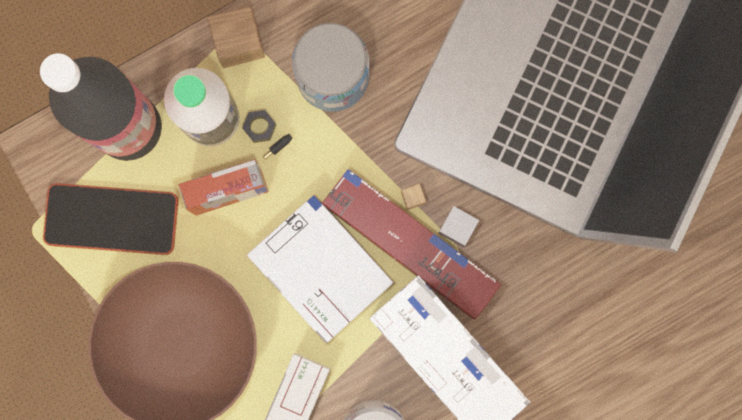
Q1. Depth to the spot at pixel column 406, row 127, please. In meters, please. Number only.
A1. 1.32

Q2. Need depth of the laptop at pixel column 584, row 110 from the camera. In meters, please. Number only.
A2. 1.32

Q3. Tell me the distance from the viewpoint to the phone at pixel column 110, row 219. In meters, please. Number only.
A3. 1.31

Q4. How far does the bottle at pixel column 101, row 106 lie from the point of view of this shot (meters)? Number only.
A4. 1.11

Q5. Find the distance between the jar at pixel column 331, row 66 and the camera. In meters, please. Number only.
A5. 1.24

